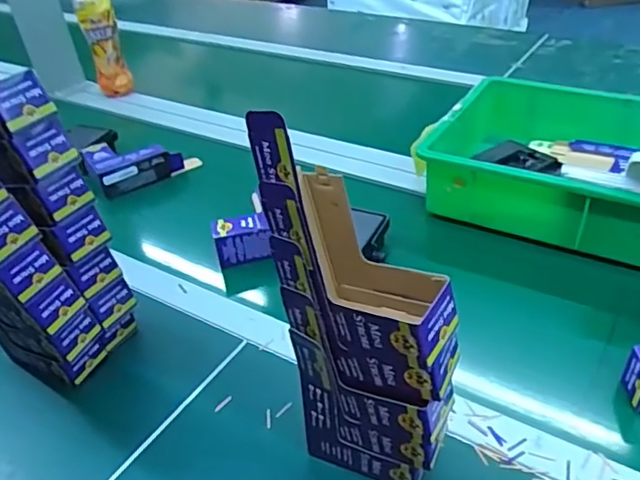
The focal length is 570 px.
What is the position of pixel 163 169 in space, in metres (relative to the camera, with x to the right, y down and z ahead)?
(-0.239, -0.107, 0.880)

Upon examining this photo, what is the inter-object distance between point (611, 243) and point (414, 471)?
1.195 ft

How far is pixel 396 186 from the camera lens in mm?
764

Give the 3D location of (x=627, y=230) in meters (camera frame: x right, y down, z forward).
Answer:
(0.331, -0.009, 0.609)

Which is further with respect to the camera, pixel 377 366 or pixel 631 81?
pixel 631 81

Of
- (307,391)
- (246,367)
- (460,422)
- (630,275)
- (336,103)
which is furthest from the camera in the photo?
(336,103)

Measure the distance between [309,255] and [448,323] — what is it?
0.311 ft

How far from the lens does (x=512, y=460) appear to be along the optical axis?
0.455m

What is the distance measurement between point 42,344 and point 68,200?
13.8 centimetres

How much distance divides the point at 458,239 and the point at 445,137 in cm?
13.5

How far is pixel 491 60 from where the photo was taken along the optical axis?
3.891 ft

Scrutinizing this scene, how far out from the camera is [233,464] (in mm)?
481

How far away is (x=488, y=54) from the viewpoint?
3.967 feet

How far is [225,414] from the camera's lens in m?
0.516

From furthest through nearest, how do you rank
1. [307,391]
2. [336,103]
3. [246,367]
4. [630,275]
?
[336,103] > [630,275] > [246,367] > [307,391]

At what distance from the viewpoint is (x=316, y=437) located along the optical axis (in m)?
0.451

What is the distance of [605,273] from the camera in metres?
0.697

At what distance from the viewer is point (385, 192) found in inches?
29.67

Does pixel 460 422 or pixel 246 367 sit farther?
pixel 246 367

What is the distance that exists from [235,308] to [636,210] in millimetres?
450

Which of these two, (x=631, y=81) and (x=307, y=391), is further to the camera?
(x=631, y=81)

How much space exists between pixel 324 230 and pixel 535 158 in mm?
478

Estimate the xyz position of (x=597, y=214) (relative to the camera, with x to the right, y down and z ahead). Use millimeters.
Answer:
(300, -27, 612)
